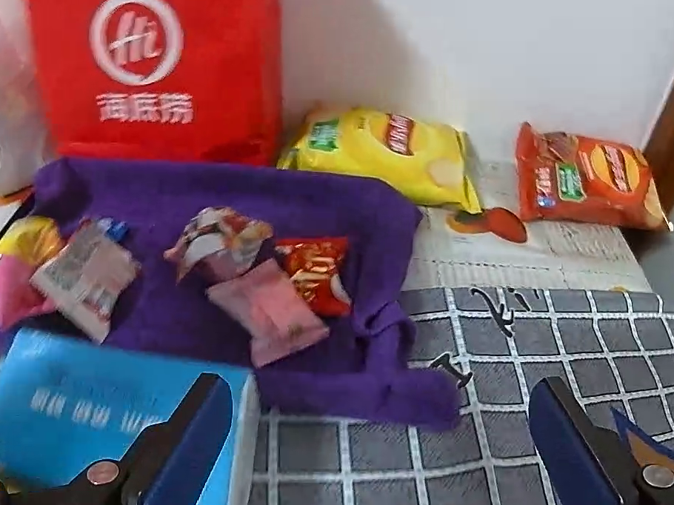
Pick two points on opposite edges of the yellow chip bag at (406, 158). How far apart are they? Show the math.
Real size ≈ 17.6 cm
Endpoints: (294, 135), (472, 173)
Size in pixels = sqrt((472 - 294)^2 + (173 - 135)^2) = 182 px
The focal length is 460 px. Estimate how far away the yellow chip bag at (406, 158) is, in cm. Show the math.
Distance = focal length * real size / size in pixels = 460 * 17.6 / 182 = 44.5 cm
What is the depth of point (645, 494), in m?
0.063
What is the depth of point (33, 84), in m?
0.346
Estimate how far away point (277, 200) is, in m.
0.393
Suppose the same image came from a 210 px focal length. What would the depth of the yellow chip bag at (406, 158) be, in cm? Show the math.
Distance = focal length * real size / size in pixels = 210 * 17.6 / 182 = 20.3 cm
